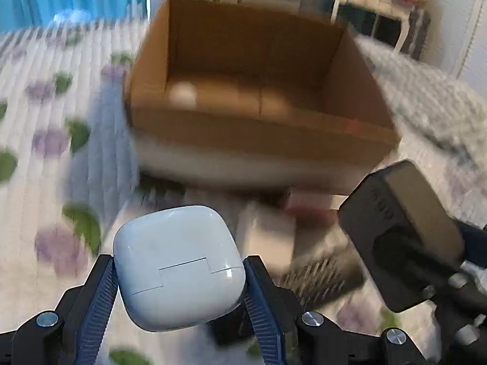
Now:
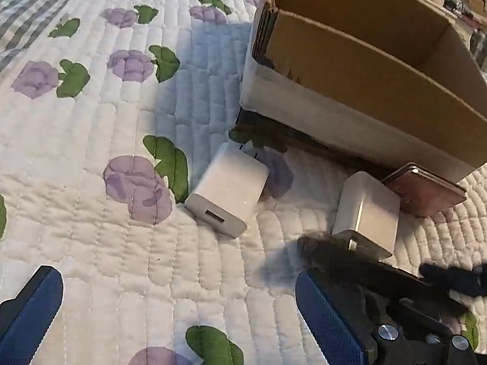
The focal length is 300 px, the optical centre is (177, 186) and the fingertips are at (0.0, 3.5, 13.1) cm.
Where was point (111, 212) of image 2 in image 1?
[42, 272]
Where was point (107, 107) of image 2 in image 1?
[33, 185]
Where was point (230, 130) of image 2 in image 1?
[135, 186]
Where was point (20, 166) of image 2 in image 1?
out of view
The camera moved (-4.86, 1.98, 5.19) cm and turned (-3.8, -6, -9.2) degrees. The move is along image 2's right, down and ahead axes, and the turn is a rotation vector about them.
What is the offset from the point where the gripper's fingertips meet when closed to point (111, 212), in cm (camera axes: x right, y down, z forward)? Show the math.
Match in image 1: (42, 272)
Lens distortion: too large to triangulate
Depth: about 15.6 cm
Right of the camera = (x - centre x) * depth / focal length = (111 - 177) * 15.6 / 300 = -3.4 cm
Down from the camera = (y - centre y) * depth / focal length = (212 - 186) * 15.6 / 300 = 1.4 cm
Offset = (right, down, depth) - fingertips = (-3.4, 1.4, 15.6) - (0.0, 3.5, 13.1) = (-3.4, -2.1, 2.5) cm
Between the fingers? no
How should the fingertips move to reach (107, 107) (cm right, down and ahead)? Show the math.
Match in image 1: (33, 185)
Lens distortion: significant, but it mostly cancels in the depth
Corrected for the turn = (33, 185) rotated by (3.8, 6, 9.2) degrees = (73, 146)
Shift in y = 146 - 107 = 39 px
Pixels from centre = 146 - 186 = -40 px
Depth = (focal length * move down - pixels from centre * move ahead) / shift = (300 * 1.98 - (-40) * 5.19) / 39 = (594 - (-207.6)) / 39 = 801.6 / 39 = 20.6 cm
Right of the camera: about -5.0 cm
Down from the camera: about -5.7 cm
Offset = (right, down, depth) - fingertips = (-5.0, -5.7, 20.6) - (0.0, 3.5, 13.1) = (-5.0, -9.2, 7.5) cm
Between the fingers? no
